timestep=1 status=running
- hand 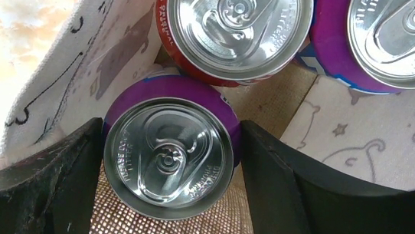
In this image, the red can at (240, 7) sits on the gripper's right.
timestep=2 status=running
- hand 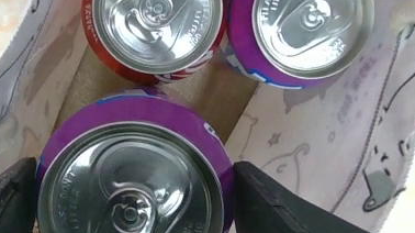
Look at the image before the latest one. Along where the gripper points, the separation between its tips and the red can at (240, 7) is 1.3 cm.
